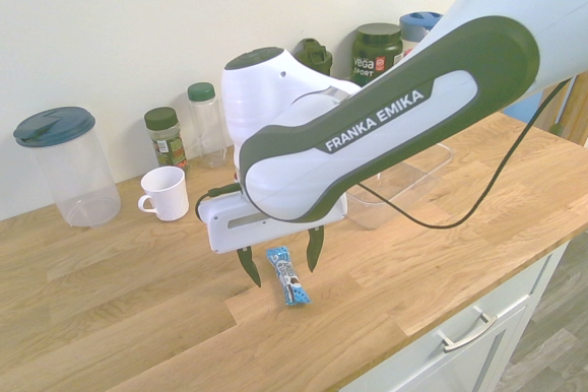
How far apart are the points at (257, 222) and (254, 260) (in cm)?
7.4
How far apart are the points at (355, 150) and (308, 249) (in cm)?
32.9
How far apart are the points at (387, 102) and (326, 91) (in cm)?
13.5
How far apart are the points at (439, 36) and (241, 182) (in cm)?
29.7
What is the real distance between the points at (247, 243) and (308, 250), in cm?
10.8
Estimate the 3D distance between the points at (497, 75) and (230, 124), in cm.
28.3
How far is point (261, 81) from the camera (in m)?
0.409
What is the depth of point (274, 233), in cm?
55.2
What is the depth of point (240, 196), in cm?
52.1
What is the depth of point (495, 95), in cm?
25.0
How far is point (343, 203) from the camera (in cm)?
55.3
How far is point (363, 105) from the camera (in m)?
0.285
